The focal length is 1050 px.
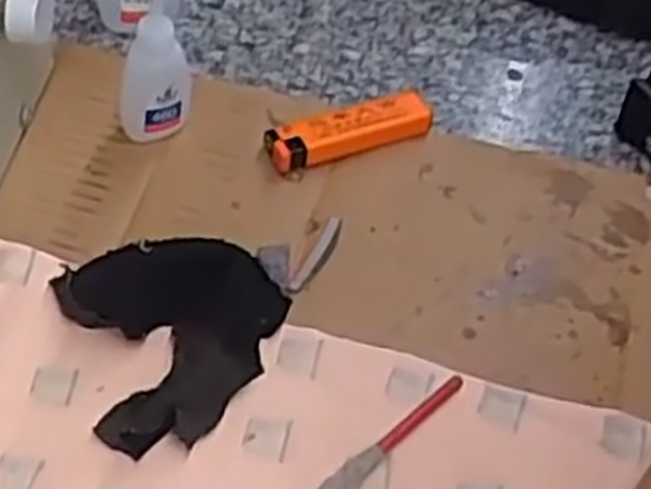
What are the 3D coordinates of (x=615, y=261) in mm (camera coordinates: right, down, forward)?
(128, 9, 483)

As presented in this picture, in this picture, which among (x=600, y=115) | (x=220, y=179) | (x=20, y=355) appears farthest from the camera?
(x=600, y=115)

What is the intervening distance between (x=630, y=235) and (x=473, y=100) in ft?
0.347

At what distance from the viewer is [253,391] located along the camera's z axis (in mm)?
421

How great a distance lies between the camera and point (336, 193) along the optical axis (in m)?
0.490

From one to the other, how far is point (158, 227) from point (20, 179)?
7.0 cm

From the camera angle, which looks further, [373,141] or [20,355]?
[373,141]

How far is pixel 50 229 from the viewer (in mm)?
464

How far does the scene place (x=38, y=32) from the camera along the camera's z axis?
0.436m

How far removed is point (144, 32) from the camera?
0.465m

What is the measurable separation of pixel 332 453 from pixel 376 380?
3.9 centimetres

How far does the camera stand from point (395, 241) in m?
0.476

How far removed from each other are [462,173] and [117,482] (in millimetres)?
219

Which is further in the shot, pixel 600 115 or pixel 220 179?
pixel 600 115

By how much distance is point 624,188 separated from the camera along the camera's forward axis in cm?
50.7

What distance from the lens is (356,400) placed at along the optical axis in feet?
1.398

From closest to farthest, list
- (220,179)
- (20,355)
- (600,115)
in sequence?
(20,355) < (220,179) < (600,115)

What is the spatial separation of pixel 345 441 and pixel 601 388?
111mm

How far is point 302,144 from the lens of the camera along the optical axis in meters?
0.495

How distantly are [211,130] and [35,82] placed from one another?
0.087 meters

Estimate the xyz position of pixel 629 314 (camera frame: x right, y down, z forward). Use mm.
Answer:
(130, 31, 467)

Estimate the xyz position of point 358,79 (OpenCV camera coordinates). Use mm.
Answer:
(15, -82, 549)
